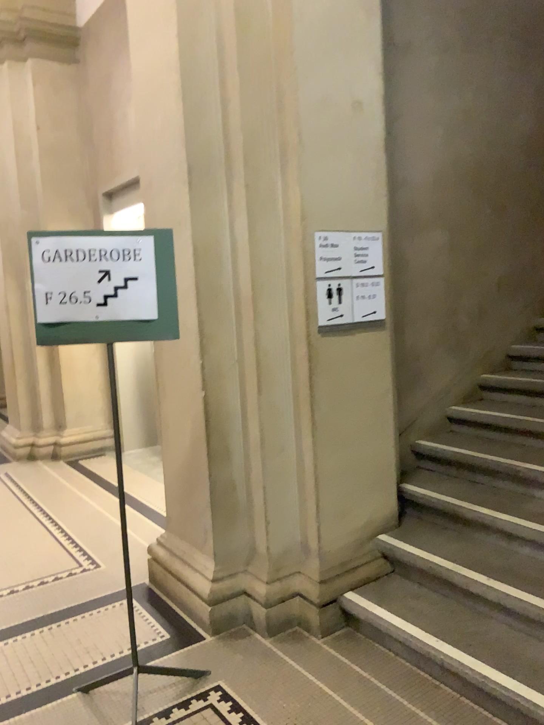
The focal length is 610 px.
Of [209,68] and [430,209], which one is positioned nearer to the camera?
[209,68]

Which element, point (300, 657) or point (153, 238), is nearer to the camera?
point (153, 238)

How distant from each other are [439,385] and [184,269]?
1813 mm

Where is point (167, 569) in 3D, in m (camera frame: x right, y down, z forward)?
(-0.55, 1.09, 3.17)

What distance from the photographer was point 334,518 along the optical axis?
2857 mm

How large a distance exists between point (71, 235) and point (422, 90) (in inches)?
93.8

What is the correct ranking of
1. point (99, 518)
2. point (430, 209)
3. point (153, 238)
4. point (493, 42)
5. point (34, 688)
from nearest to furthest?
point (153, 238)
point (34, 688)
point (430, 209)
point (493, 42)
point (99, 518)

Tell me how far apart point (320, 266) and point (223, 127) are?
0.76m

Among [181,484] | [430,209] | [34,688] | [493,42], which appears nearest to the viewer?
[34,688]

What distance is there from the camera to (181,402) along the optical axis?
9.42 feet

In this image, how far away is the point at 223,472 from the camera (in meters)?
2.93

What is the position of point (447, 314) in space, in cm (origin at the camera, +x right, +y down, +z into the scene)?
(109, -29, 379)

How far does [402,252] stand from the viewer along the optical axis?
137 inches

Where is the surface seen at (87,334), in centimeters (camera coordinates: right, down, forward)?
(-67, -9, 218)

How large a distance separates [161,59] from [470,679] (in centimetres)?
293

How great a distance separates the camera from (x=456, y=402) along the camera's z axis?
3854 mm

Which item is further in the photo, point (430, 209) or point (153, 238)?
point (430, 209)

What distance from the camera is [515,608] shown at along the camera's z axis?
2420 millimetres

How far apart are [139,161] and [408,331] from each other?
1761 mm

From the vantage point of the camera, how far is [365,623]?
264 cm

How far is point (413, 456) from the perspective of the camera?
352 centimetres

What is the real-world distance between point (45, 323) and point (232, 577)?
1551mm

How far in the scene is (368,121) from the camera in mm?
2834
